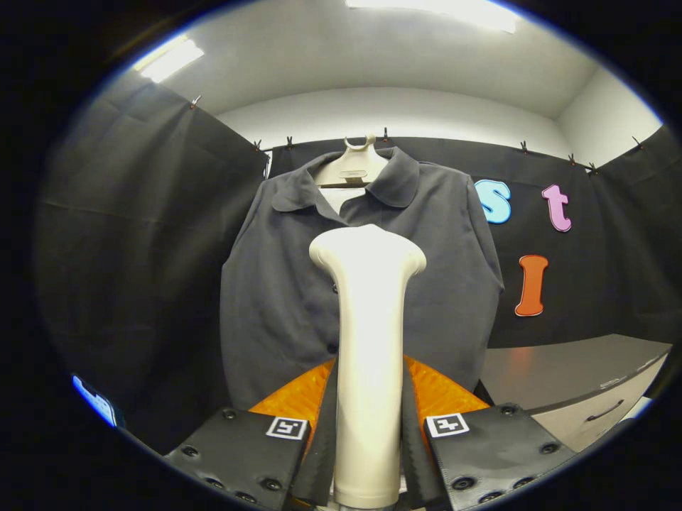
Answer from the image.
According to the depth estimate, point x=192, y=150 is 74.0 centimeters from the camera.
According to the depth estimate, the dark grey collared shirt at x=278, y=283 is 34.1 centimeters from the camera.
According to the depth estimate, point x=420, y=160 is 111.1 centimeters from the camera.
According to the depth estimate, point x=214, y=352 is 78.1 centimeters from the camera.
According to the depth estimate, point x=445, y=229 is 30.9 centimeters from the camera.
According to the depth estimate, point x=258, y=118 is 215.4 centimeters from the camera.
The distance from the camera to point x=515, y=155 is 97.3 centimeters.
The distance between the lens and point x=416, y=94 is 176.7 centimeters.
